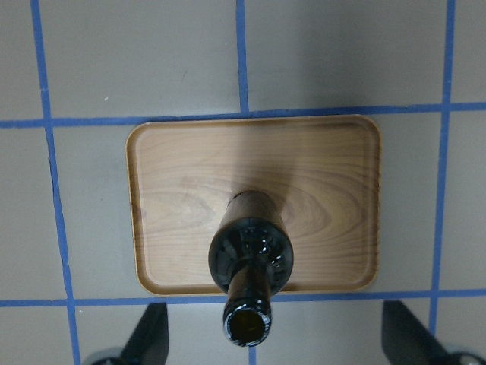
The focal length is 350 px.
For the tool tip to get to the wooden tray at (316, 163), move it 7.6cm right, 5.3cm up and 28.2cm forward.
